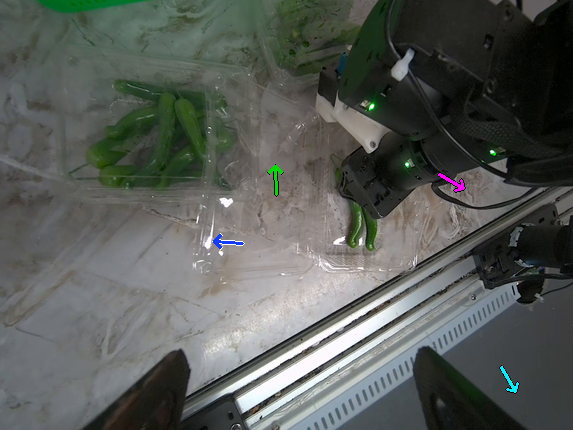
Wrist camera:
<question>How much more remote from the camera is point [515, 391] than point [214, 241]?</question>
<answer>approximately 3.2 inches</answer>
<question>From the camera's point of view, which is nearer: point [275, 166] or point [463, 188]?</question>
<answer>point [275, 166]</answer>
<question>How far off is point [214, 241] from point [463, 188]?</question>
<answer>approximately 15.5 inches</answer>
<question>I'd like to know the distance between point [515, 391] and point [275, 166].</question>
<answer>approximately 21.3 inches</answer>
